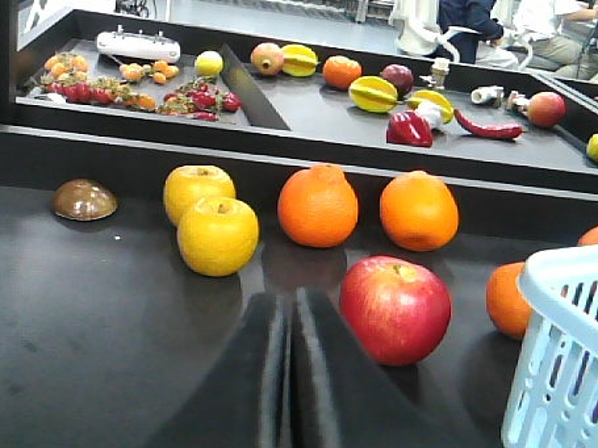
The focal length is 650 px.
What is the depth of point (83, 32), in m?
1.50
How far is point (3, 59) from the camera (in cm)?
79.5
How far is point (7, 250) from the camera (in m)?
0.64
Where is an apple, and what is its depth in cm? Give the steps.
Location: (393, 301)
Edge pixels: (365, 258), (429, 353)
Apparent size = sqrt((429 - 365)^2 + (353 - 258)^2) = 115 px
Physical size ≈ 9.6 cm
Depth = focal length * physical size / apparent size = 650 * 9.6 / 115 = 54.3 cm
